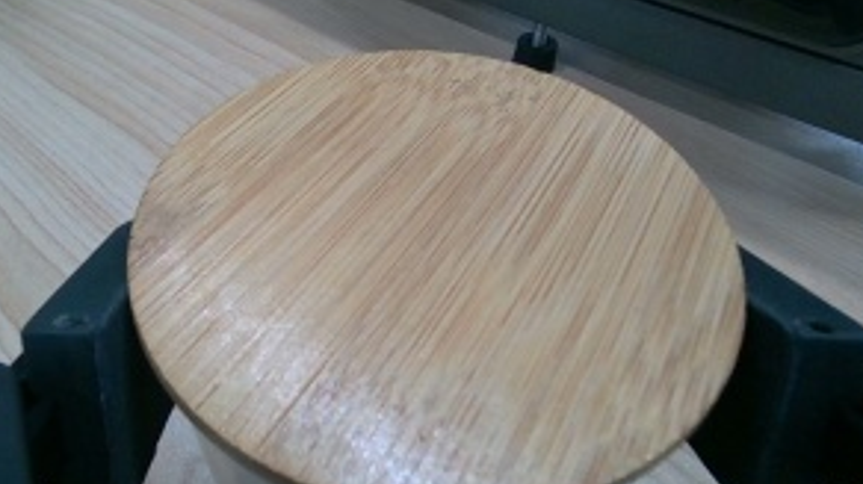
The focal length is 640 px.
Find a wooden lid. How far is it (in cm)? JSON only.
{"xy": [435, 278], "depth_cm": 5.8}
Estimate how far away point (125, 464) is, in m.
0.07
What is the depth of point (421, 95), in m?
0.08
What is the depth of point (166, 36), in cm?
26.8
